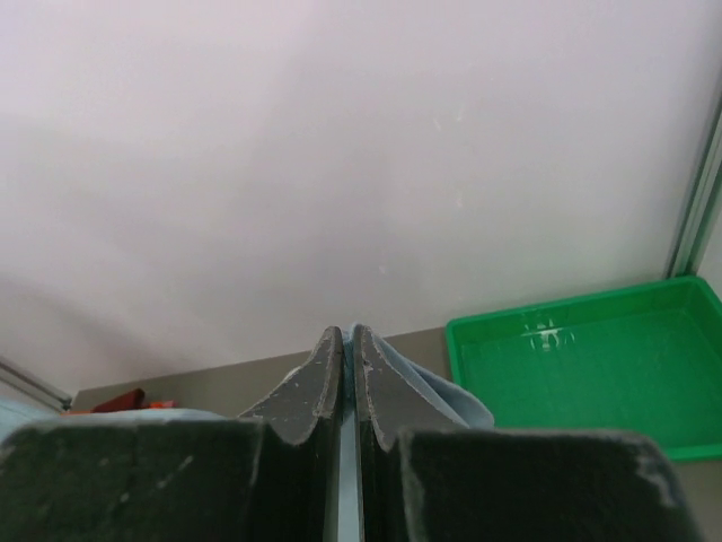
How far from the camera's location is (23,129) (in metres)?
0.500

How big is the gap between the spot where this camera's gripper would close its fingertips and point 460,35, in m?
0.395

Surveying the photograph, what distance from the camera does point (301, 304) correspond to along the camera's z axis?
0.734 metres

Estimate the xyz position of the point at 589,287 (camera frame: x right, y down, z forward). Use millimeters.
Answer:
(367, 20, 705)

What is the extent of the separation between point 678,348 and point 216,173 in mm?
684

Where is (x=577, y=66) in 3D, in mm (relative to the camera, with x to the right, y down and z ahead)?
(224, -216, 453)

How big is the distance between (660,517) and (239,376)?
86.4 centimetres

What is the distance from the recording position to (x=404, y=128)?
0.505 m

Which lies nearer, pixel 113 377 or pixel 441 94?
pixel 441 94

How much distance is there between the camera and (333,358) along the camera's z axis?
110 mm

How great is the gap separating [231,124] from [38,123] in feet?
0.715

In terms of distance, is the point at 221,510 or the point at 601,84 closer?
the point at 221,510

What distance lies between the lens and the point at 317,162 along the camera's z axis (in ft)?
1.761

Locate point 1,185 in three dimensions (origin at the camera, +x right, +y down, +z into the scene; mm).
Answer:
(-457, -113, 555)

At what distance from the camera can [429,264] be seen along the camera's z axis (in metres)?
0.668

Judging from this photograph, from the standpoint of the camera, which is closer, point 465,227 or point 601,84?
point 601,84

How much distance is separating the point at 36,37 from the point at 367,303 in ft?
1.728

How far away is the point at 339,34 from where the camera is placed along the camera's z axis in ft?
1.414

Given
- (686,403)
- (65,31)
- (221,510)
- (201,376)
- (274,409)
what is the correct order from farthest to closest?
(201,376) → (686,403) → (65,31) → (274,409) → (221,510)

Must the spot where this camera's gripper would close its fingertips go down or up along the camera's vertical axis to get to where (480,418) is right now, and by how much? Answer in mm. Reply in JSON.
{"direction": "down", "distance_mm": 39}

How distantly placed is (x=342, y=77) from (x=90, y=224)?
0.405m

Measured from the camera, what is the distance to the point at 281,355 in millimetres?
844

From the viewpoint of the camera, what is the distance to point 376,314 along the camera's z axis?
0.755 metres

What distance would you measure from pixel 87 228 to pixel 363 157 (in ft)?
1.314

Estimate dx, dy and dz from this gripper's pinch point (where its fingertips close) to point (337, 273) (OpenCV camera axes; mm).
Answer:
(-32, -22, 533)

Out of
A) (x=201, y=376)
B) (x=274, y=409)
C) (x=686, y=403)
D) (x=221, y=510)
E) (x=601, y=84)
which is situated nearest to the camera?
(x=221, y=510)

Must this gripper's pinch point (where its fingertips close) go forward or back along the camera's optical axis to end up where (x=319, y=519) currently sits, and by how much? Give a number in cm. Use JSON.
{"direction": "back", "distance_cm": 8.6}
